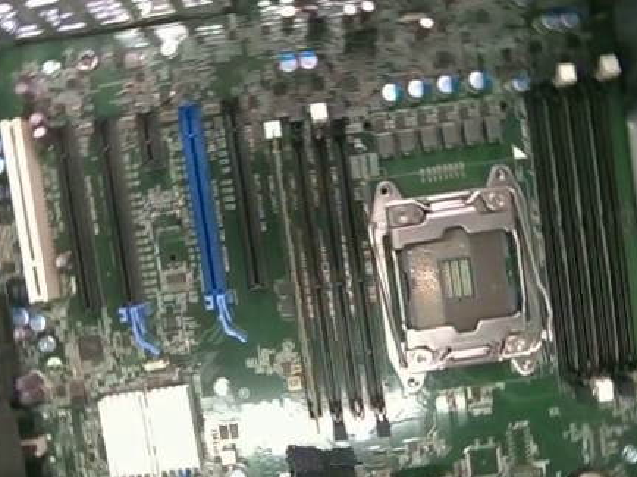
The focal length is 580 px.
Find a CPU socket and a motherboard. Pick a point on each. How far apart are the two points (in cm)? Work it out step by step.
CPU socket: pixel (463, 294), depth ≈ 27.9 cm
Motherboard: pixel (319, 216), depth ≈ 28.0 cm
Gap in the image plane ≈ 7.9 cm
Depth gap = 28.0 − 27.9 = 0.1 cm
Distance = √(gap in the image plane² + depth gap²) = √(7.9² + 0.1²) = 7.9 cm
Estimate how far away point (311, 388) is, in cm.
28.1
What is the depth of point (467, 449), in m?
0.285
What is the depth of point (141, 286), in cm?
28.2
